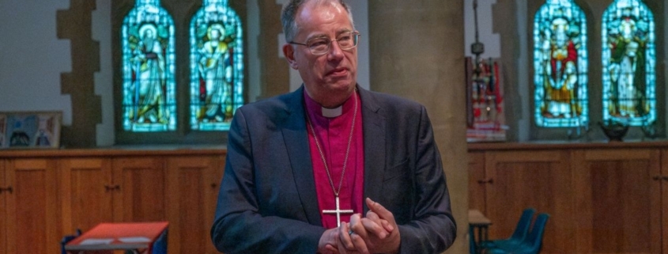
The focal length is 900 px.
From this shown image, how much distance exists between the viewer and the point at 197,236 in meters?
7.38

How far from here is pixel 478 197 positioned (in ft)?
24.1

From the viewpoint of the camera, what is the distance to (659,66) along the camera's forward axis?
8297mm

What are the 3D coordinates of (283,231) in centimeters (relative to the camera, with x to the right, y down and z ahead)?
(-11, 23, 200)

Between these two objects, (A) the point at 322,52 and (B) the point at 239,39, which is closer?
(A) the point at 322,52

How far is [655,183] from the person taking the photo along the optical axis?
729 cm

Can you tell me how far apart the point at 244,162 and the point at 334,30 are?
14.6 inches

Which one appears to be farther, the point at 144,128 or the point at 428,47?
the point at 144,128

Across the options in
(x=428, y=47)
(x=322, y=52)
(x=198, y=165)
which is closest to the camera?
(x=322, y=52)

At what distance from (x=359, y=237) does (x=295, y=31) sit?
0.53 metres

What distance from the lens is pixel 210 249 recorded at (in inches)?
292

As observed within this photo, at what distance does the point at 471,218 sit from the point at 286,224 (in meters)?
4.25

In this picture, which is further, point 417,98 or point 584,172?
point 584,172

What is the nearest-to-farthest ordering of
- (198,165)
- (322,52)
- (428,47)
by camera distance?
(322,52)
(428,47)
(198,165)

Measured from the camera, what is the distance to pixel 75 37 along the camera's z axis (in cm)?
794

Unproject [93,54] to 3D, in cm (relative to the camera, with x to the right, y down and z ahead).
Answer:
(-216, -65, 811)

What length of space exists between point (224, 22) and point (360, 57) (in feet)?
4.92

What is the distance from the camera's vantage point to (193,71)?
8.40 meters

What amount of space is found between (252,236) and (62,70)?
21.0ft

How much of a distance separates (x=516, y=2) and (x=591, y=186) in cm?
190

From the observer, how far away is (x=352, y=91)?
7.00ft

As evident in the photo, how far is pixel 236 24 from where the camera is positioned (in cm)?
836

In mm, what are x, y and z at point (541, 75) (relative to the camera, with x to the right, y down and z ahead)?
(1930, -479, 8398)
